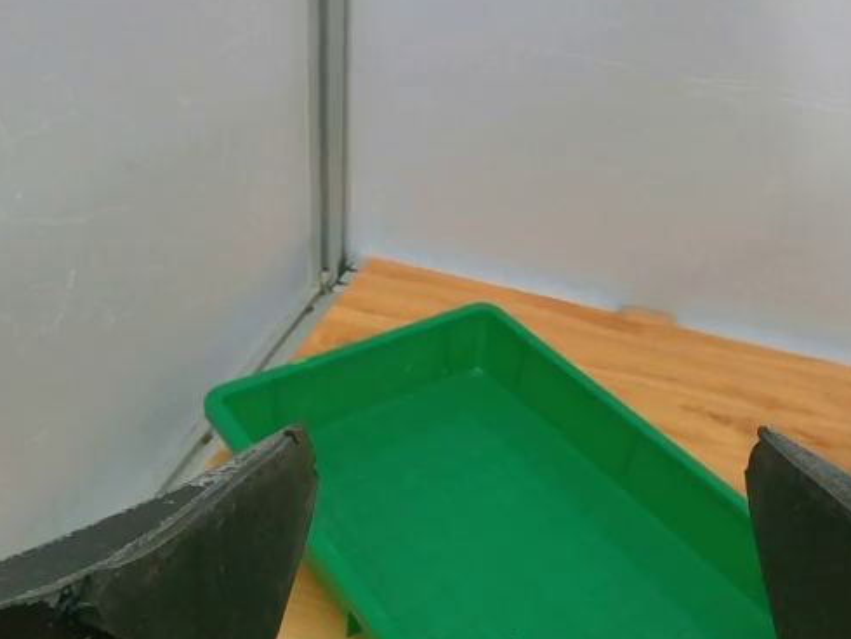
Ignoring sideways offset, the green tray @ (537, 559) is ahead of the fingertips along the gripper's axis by 13 centimetres.
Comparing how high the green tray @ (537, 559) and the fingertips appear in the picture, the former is lower.
